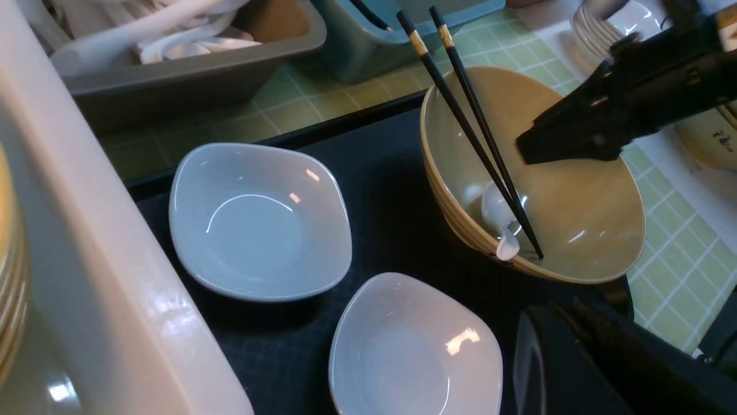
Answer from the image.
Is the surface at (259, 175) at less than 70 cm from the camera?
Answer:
yep
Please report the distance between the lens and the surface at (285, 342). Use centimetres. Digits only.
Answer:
35.5
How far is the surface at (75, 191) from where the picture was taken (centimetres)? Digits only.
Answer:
20.5
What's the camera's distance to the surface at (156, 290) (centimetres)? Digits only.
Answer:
19.7
